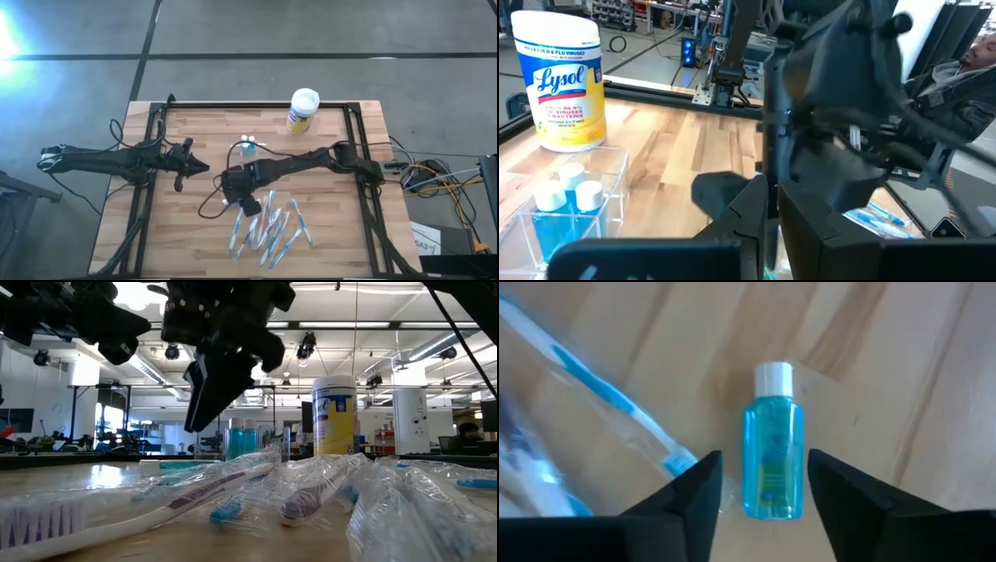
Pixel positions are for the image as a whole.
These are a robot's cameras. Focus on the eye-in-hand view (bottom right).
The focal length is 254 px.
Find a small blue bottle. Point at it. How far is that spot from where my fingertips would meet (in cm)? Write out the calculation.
Where the fingertips would meet: at (770, 464), depth ≈ 10.9 cm
Small blue bottle: at (770, 457), depth ≈ 13.0 cm
Forward = object depth − fingertip depth = 13.0 − 10.9 = 2.1 cm
Right of the fingertips ≈ 0.2 cm
Down from the fingertips ≈ 0.0 cm
Total distance = √(forward² + right² + down²) = √(2.1² + 0.2² + 0.0²) = 2.1 cm
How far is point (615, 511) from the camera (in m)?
0.156
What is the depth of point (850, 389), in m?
0.168
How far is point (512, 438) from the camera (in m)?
0.149
